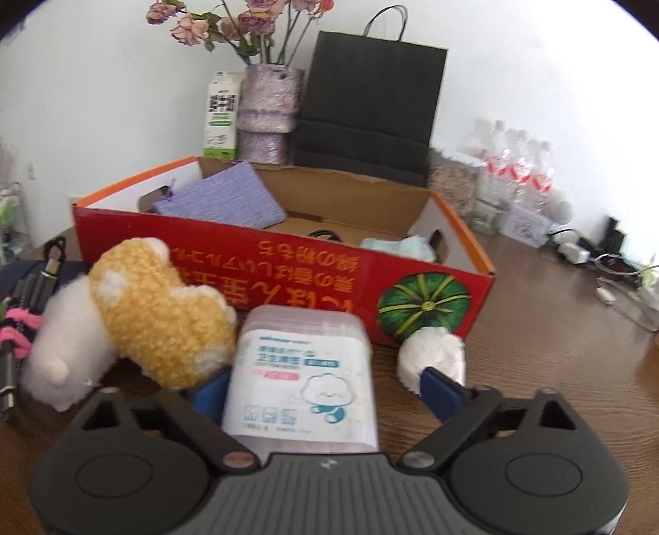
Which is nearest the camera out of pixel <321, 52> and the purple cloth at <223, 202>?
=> The purple cloth at <223, 202>, I think.
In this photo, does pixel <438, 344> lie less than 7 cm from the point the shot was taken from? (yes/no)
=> No.
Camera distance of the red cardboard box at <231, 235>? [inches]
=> Somewhere near 6.9 in.
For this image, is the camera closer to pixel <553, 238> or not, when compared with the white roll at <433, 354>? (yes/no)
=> No.
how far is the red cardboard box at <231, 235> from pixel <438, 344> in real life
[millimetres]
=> Around 143 mm, point to point.
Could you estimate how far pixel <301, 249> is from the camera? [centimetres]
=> Depth: 17.7 cm.
